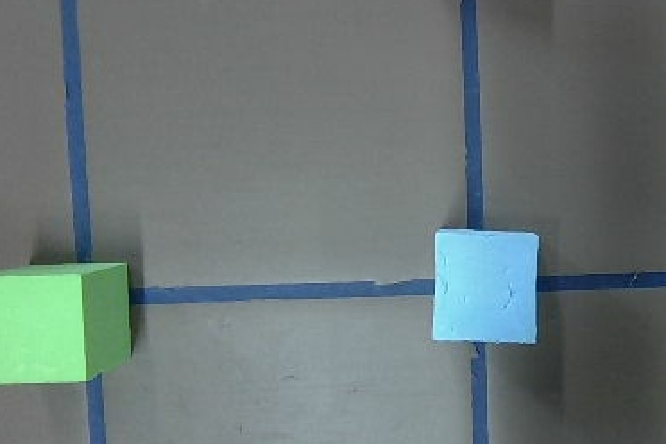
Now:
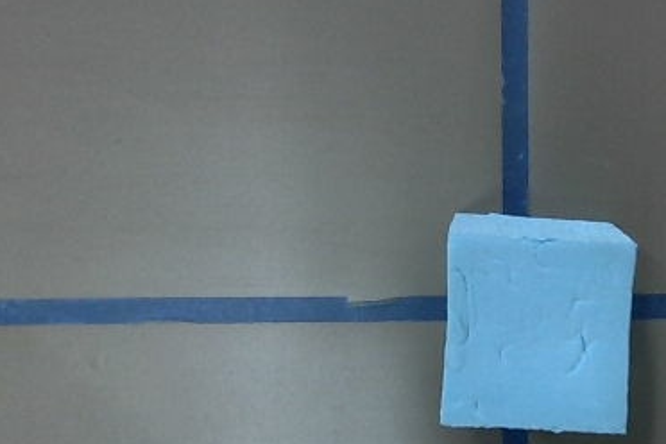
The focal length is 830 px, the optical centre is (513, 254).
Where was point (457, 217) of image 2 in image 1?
[439, 231]
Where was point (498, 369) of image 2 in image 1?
[464, 308]
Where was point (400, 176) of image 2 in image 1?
[405, 207]
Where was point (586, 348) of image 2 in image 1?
[512, 295]
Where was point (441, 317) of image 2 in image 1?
[430, 289]
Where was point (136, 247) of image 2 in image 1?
[249, 254]
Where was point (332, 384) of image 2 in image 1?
[366, 334]
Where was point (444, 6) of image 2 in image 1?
[430, 108]
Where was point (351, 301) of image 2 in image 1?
[378, 284]
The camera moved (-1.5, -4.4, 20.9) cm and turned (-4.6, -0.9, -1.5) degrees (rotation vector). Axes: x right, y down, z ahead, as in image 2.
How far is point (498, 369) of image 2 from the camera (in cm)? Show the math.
Same point in image 1: (464, 308)
Lens distortion: small
Corrected for the turn = (464, 308) rotated by (4.6, 0.9, 1.5) degrees = (477, 240)
Disparity in y = 240 - 369 = -129 px
Pixels from centre = 240 - 254 = -14 px
Depth = (focal length * move down - pixels from centre * move ahead) / disparity = (830 * (-4.4) - (-14) * 20.9) / (-129) = (-3652 - (-292.6)) / (-129) = -3359.4 / (-129) = 26.0 cm
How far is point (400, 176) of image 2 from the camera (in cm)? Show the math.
Same point in image 1: (405, 207)
Lens distortion: small
Corrected for the turn = (405, 207) rotated by (4.6, 0.9, 1.5) degrees = (420, 137)
Disparity in y = 137 - 176 = -39 px
Pixels from centre = 137 - 254 = -117 px
Depth = (focal length * move down - pixels from centre * move ahead) / disparity = (830 * (-4.4) - (-117) * 20.9) / (-39) = (-3652 - (-2445.3)) / (-39) = -1206.7 / (-39) = 30.9 cm
